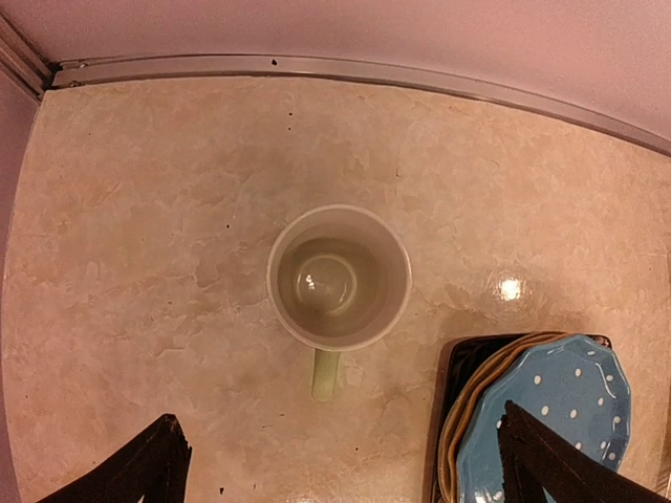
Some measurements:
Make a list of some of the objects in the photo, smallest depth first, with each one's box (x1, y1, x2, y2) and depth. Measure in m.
brown plate: [437, 332, 569, 503], 0.258 m
blue polka dot plate: [457, 335, 631, 503], 0.259 m
black tray: [424, 333, 612, 503], 0.281 m
white mug: [266, 204, 411, 401], 0.303 m

